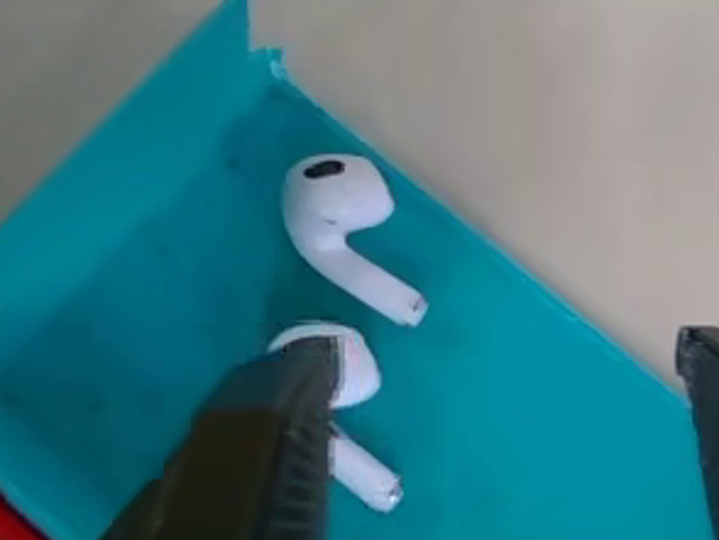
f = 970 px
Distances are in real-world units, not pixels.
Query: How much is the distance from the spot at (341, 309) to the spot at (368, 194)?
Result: 0.8 in
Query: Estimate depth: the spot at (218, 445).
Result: 3.0 in
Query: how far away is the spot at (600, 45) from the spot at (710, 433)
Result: 4.5 in
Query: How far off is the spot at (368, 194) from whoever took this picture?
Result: 6.3 in
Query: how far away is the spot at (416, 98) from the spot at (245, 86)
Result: 1.3 in
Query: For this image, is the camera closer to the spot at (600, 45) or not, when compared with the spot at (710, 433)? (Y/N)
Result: N
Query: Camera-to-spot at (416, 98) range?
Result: 7.2 in
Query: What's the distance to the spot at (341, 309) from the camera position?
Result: 6.5 in
